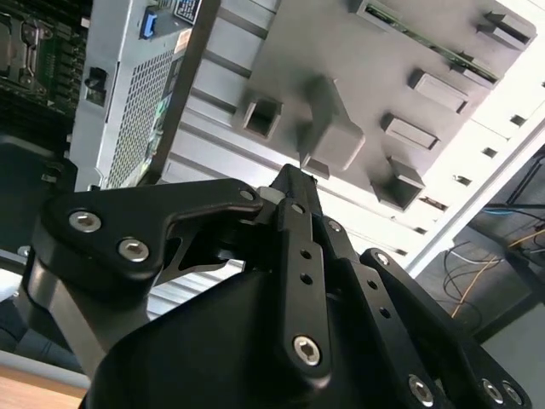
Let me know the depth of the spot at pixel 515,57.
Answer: 12.1 inches or so.
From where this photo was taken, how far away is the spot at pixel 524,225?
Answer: 52.7 inches or so.
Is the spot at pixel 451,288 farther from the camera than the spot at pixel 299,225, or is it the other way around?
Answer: That's the spot at pixel 451,288.
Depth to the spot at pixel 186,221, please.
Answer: About 3.7 inches.
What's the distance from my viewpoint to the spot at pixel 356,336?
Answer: 3.3 inches or so.
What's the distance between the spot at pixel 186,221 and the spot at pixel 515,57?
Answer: About 14.0 inches.
